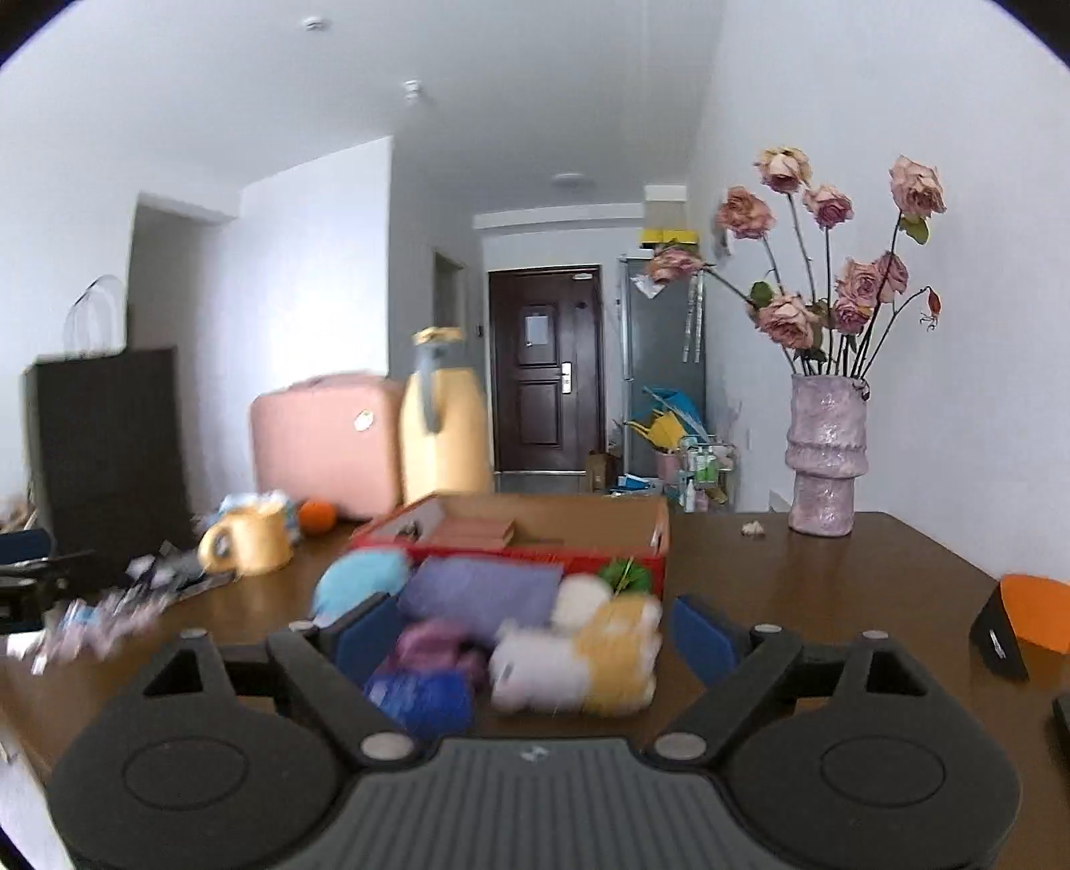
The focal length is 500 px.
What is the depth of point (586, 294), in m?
4.790
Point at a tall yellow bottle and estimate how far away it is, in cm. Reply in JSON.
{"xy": [443, 409], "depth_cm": 70.6}
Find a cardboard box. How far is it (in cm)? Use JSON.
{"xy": [581, 533], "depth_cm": 68.1}
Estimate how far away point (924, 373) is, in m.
0.623
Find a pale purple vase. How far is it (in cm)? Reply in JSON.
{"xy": [826, 436], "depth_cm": 62.9}
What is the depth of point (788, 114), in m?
1.007
